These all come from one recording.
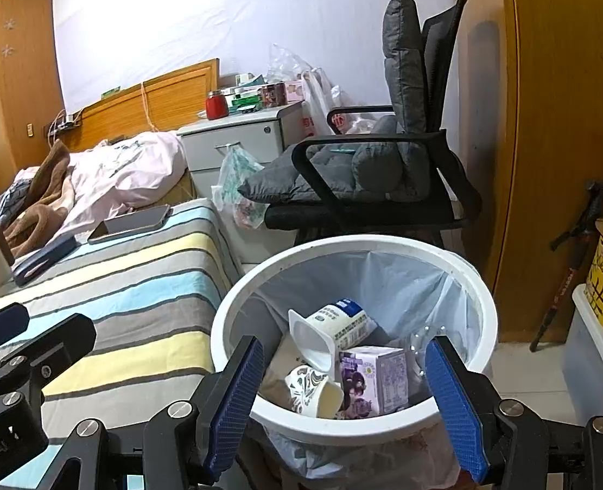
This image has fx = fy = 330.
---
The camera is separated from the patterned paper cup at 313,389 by 240 millimeters.
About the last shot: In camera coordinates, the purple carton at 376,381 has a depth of 248 millimeters.
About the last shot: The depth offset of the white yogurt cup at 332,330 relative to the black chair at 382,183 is -371 millimeters.
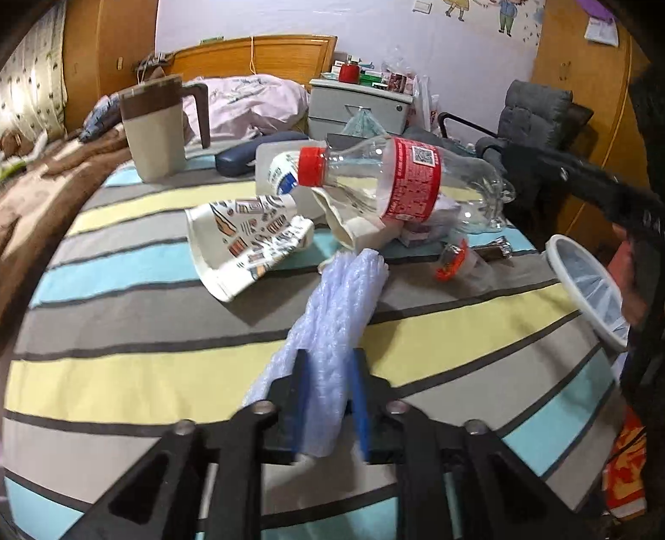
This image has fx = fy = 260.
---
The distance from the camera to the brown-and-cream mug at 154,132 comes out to 227 millimeters.
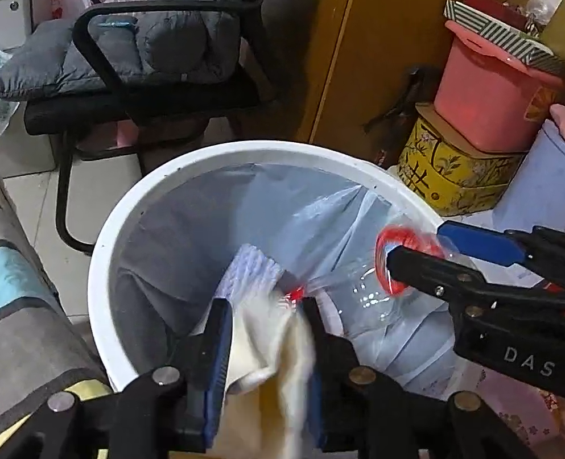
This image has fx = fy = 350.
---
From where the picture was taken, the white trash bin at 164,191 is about 224 millimeters away.
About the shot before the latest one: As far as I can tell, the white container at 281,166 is 213 millimeters from the camera.
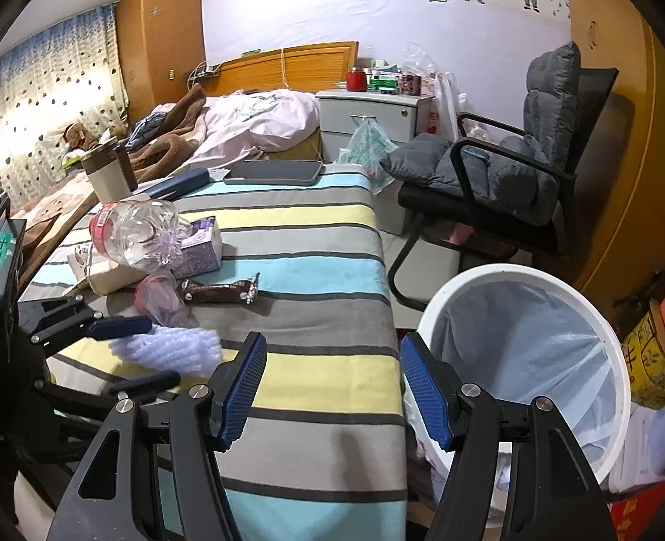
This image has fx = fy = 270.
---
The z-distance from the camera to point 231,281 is 239 millimeters.
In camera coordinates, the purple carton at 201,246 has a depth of 229 millimeters.
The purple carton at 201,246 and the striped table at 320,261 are 113 millimeters apart.
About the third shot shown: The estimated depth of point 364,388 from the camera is 74 millimeters.
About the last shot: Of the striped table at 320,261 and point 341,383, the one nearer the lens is point 341,383.
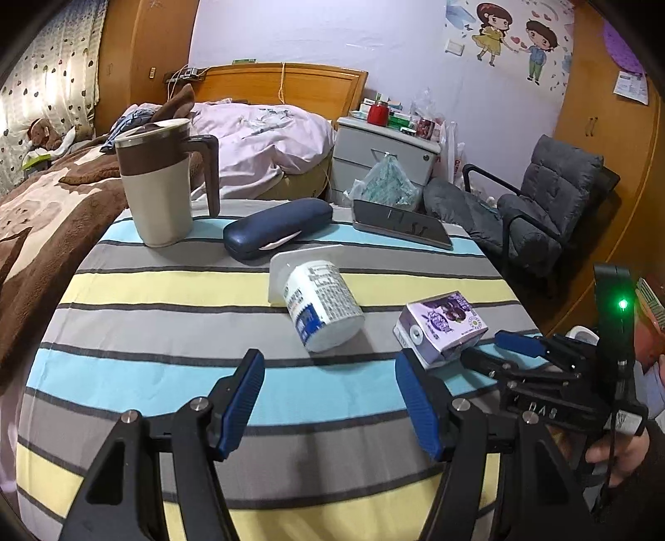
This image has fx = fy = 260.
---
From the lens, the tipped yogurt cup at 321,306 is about 167 millimeters away.
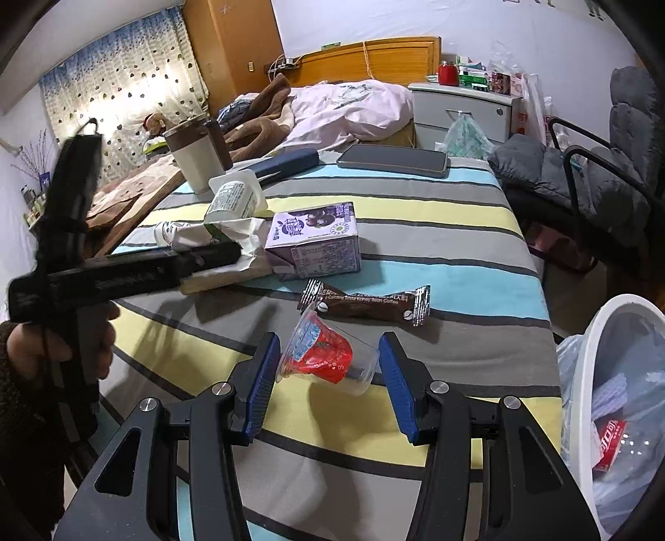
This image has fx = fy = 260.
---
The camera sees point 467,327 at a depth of 147 millimeters.
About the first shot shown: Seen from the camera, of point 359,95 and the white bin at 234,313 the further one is point 359,95.
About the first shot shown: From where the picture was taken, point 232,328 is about 286 millimeters away.
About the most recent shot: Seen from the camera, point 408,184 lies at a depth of 289 millimeters.
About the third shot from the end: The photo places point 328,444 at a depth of 135 millimeters.
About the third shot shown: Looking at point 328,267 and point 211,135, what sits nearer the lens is point 328,267.
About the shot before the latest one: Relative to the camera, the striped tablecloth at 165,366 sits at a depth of 154 millimeters.
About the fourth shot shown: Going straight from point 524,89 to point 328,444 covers 1369 millimeters.
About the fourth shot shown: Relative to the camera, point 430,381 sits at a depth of 81 millimeters.
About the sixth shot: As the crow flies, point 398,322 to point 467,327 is 48 millimeters.
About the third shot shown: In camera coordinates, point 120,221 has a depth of 188 millimeters.
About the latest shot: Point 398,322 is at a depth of 157 millimeters.
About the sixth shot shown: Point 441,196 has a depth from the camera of 260 millimeters.
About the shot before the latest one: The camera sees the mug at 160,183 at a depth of 197 millimeters.
